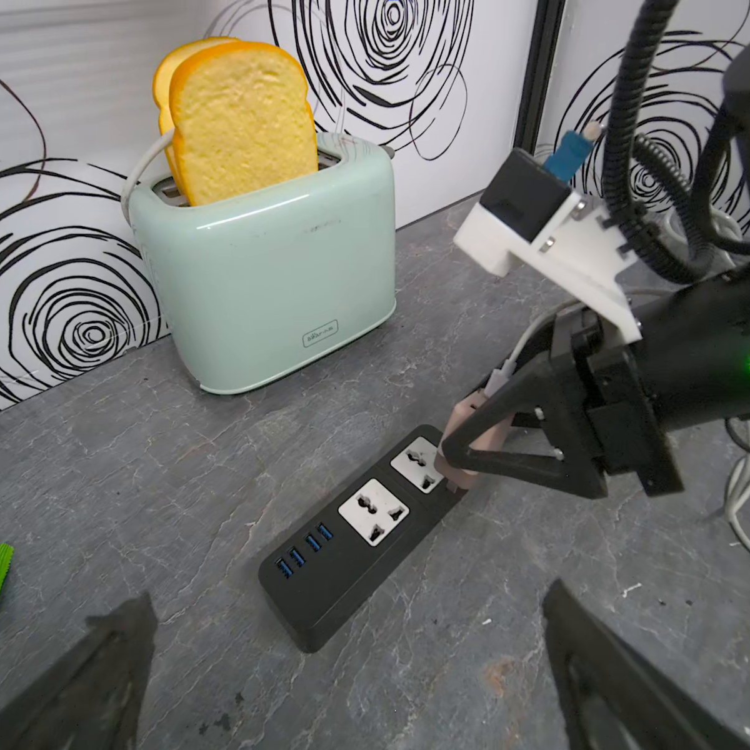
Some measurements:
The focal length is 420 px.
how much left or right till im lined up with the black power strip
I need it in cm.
From here, 0.4 cm right.
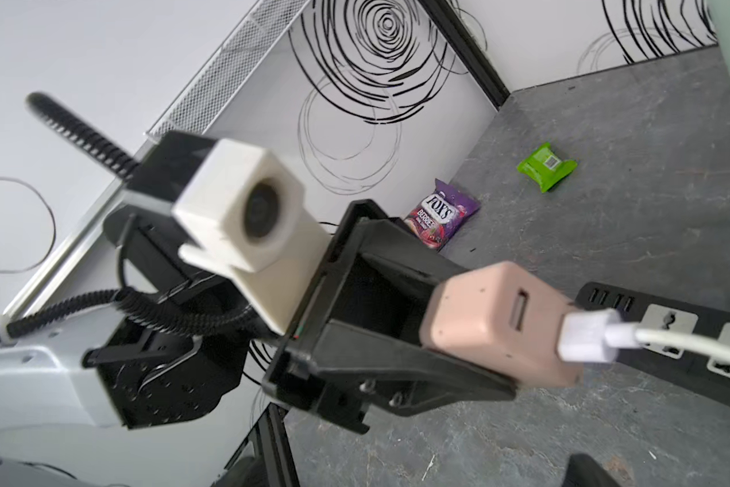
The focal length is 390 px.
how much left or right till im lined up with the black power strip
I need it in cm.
From here, 17.8 cm right.
